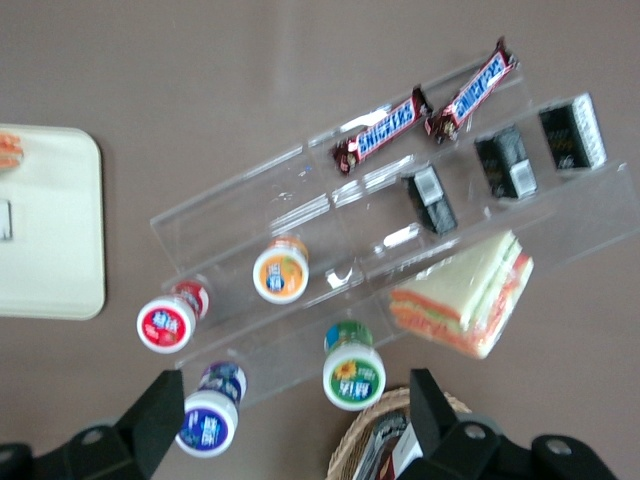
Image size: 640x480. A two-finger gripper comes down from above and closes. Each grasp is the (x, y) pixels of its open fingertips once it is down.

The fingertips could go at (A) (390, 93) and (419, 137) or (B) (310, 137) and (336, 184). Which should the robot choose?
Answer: A

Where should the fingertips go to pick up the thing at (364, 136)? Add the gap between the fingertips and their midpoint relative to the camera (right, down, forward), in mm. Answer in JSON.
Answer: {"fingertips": [[395, 88], [420, 137]], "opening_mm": 71, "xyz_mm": [109, -167, 504]}

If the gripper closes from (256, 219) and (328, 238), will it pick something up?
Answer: No

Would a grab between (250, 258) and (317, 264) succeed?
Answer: Yes

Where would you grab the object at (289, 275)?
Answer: [[250, 255], [315, 283]]

